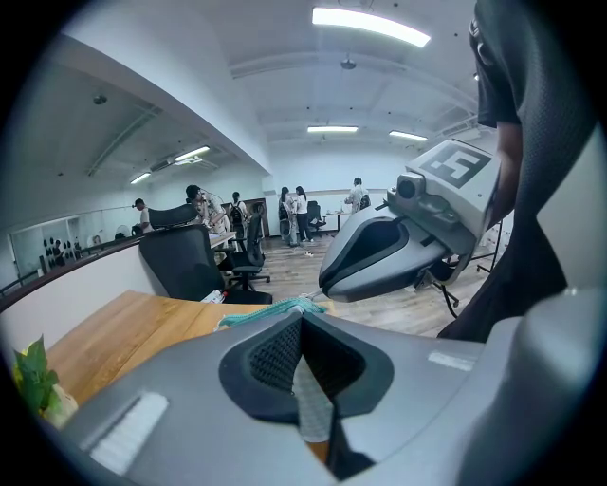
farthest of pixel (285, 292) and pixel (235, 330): Pixel (285, 292)
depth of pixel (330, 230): 4.37 meters
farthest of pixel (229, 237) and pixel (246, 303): Pixel (229, 237)
